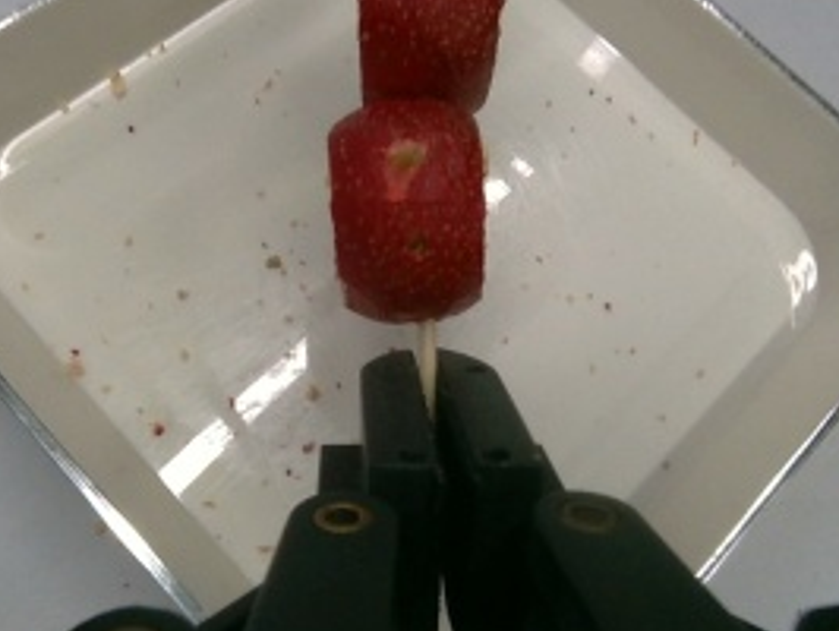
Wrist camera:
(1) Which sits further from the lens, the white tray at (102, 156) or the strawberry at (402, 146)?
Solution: the white tray
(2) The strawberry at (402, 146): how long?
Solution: 3 centimetres
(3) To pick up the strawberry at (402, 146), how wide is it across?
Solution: 2 centimetres
